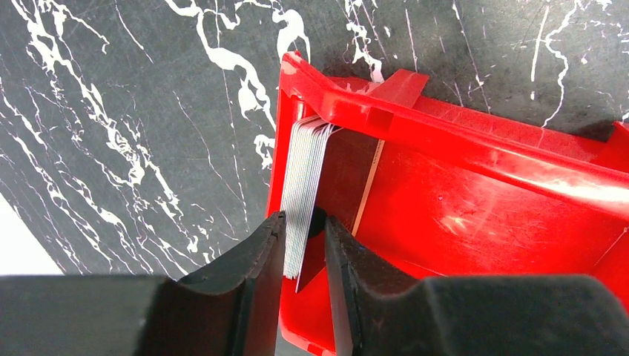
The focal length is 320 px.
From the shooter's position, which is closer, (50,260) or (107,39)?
(107,39)

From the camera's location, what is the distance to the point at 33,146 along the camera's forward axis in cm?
31.4

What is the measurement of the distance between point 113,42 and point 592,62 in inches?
10.59

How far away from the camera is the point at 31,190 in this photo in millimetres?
353

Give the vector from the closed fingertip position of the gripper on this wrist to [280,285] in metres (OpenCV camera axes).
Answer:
(-0.009, 0.023, -0.024)

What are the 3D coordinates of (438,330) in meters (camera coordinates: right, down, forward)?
(0.012, 0.014, 0.031)

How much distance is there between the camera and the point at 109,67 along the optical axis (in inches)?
9.05

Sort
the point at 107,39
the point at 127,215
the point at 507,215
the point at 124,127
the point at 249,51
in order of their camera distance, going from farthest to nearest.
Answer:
the point at 127,215 > the point at 124,127 > the point at 107,39 > the point at 249,51 > the point at 507,215

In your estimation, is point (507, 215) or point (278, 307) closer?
point (278, 307)

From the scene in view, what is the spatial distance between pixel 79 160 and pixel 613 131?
0.377 meters

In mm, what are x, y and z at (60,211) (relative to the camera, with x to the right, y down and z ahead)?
(-273, 34, 348)

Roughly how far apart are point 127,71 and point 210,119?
2.84 inches

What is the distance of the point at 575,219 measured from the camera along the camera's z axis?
0.487 ft

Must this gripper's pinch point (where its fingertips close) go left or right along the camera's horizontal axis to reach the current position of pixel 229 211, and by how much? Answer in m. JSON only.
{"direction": "left", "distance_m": 0.058}

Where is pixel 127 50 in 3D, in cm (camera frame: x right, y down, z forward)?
(-12.3, -8.9, 21.7)

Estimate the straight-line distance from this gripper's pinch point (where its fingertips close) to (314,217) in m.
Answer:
0.020

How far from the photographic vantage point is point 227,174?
23.0 centimetres

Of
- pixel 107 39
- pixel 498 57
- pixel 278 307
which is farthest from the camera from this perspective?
pixel 107 39

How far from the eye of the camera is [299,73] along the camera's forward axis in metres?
0.103

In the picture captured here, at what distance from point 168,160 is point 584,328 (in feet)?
0.843

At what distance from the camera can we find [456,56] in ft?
0.476

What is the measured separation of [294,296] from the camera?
0.514 ft

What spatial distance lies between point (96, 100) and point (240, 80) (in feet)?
0.456

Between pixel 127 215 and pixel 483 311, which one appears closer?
pixel 483 311

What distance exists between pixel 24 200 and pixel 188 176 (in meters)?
0.273

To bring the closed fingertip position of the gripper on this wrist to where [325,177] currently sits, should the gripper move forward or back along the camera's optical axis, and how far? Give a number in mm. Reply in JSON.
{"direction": "back", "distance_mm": 27}

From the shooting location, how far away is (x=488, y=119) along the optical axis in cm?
14.6
